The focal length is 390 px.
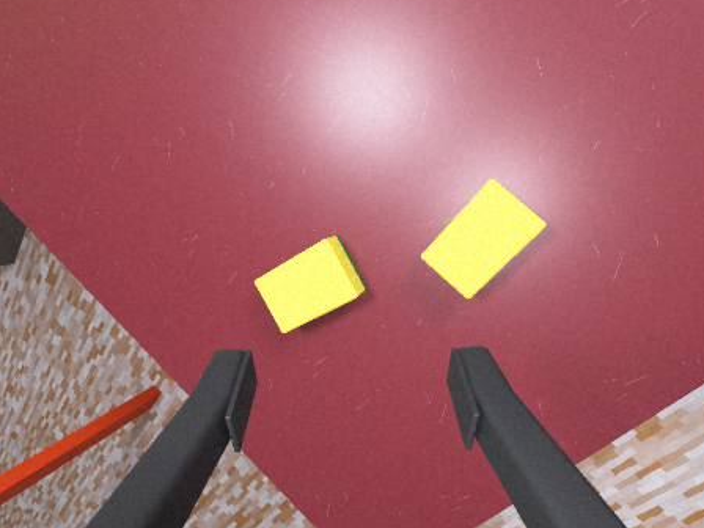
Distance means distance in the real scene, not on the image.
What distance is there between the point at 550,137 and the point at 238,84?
306 mm

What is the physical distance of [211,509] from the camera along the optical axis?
5.796 feet

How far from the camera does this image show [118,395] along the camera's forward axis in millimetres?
1835

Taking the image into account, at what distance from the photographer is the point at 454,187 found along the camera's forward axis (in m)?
0.359

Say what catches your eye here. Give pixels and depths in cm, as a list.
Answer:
- sponge (483, 239): 32.9 cm

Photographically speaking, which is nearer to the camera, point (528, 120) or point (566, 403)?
point (528, 120)

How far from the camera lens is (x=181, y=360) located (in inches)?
20.53

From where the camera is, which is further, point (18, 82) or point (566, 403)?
point (18, 82)

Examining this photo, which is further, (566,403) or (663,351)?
(566,403)

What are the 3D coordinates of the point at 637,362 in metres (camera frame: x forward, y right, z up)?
(0.333, 0.243, -0.084)

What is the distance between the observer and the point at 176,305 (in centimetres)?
50.5

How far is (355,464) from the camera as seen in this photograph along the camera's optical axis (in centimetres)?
45.5

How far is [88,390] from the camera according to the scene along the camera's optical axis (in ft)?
6.258

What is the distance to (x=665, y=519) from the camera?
3.604 feet

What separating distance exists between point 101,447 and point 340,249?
7.313 ft

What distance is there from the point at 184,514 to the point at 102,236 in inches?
21.52

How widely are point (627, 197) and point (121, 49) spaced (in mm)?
537

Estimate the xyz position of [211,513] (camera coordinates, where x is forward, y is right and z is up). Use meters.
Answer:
(1.771, -0.649, -1.151)
